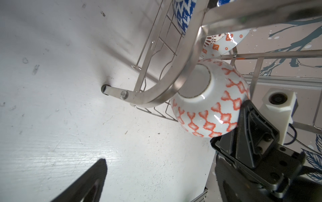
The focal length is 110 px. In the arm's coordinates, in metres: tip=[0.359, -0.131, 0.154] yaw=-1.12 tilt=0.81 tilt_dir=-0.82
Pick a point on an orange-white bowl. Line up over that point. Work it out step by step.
Orange-white bowl: at (208, 104)
Going straight down, the gripper lands at: (99, 115)
Error right in the image: about 0.077 m
Error up in the image: about 0.032 m
Image right, in the arm's axes = (cos(yaw), sin(yaw)) = (cos(-1.12), sin(-1.12)) = (0.436, -0.900)
Image up, in the arm's axes = (-sin(yaw), cos(yaw)) = (0.900, 0.436)
Move = error right * image right + error up * image up = 0.077 * (0.436, -0.900) + 0.032 * (0.900, 0.436) = (0.062, -0.055) m
New position = tip + move = (0.359, -0.131) + (0.062, -0.055) = (0.421, -0.186) m
Distance to move = sqrt(0.062^2 + (-0.055)^2) = 0.083 m
Lined up before the move (within 0.02 m)? 0.083 >= 0.02, so no
